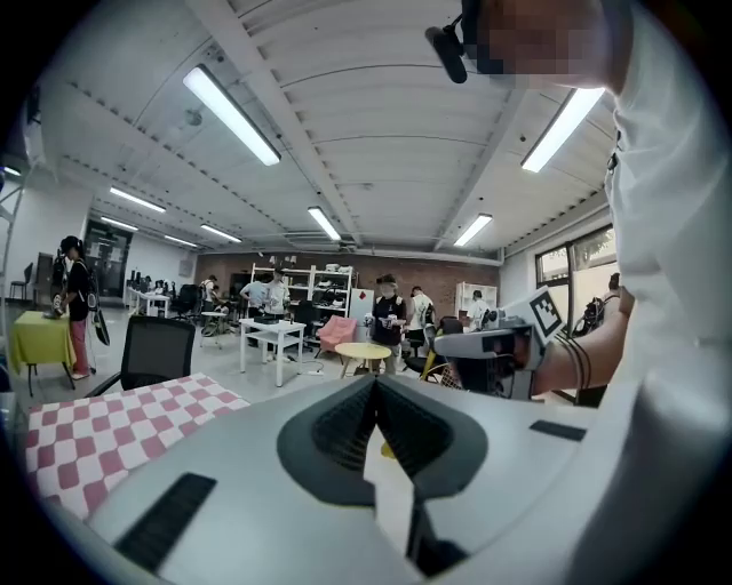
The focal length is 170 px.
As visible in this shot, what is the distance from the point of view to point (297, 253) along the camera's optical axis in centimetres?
486.2

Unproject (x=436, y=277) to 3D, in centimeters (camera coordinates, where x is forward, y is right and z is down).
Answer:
(424.6, 171.6, -37.9)

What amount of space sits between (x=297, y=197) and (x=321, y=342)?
8.945 ft

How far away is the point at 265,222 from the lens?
11.856 feet

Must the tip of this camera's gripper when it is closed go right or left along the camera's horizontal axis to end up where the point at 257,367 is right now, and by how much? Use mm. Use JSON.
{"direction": "left", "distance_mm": 1758}

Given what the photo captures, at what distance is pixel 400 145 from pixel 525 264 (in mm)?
3608

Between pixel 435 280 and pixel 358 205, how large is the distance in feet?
8.660

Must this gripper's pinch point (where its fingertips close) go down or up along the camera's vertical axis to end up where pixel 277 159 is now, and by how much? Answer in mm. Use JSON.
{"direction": "up", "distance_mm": 1386}

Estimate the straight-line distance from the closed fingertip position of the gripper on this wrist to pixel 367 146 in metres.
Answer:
2.221

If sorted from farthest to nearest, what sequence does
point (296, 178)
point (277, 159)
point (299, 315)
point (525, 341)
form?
point (299, 315) → point (296, 178) → point (277, 159) → point (525, 341)

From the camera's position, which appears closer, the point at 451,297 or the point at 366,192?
the point at 366,192

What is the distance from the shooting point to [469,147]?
4.432 ft

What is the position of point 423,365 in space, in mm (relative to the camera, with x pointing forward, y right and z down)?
(2196, 743, 1001)

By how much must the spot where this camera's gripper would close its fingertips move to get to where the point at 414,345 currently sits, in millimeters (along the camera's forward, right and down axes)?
(2523, 713, 804)

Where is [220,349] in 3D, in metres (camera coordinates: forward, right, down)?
(2.646, -2.880, 1.111)

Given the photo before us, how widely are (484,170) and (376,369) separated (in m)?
2.442

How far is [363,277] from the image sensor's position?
4555 millimetres

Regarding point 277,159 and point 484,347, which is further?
point 277,159

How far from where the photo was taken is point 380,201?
8.875ft

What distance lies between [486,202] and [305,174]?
2.731 meters

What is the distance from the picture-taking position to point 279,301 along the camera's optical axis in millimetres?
2812

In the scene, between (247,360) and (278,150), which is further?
(247,360)

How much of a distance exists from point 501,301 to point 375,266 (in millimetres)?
3455

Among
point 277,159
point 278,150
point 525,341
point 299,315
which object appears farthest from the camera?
point 299,315

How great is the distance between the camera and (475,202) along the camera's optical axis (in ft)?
7.510

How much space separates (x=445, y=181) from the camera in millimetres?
1976

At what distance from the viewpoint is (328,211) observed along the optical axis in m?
3.179
